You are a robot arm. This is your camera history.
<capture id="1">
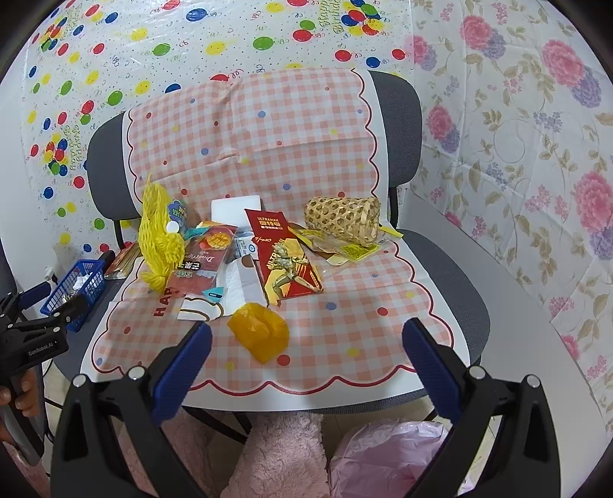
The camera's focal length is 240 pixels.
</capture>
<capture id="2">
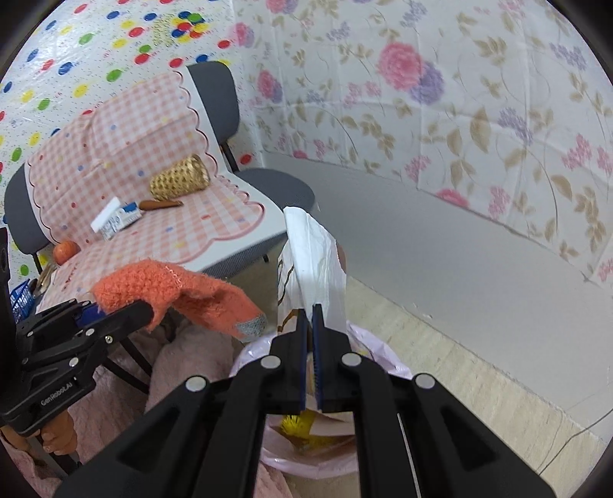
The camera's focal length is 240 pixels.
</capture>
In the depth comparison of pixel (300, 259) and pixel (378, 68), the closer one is pixel (300, 259).
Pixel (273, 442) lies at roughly 30.3 cm from the camera.
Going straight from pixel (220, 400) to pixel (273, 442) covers 35.2 cm.
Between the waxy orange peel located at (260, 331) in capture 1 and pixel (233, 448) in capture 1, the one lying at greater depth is pixel (233, 448) in capture 1.
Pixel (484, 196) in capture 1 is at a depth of 45.0 cm.
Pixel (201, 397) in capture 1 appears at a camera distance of 22.5 cm.
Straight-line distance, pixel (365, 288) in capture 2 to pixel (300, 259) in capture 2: 70.2 cm.
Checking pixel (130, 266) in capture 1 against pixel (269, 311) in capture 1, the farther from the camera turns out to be pixel (130, 266) in capture 1.
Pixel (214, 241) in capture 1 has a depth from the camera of 36.5 cm.
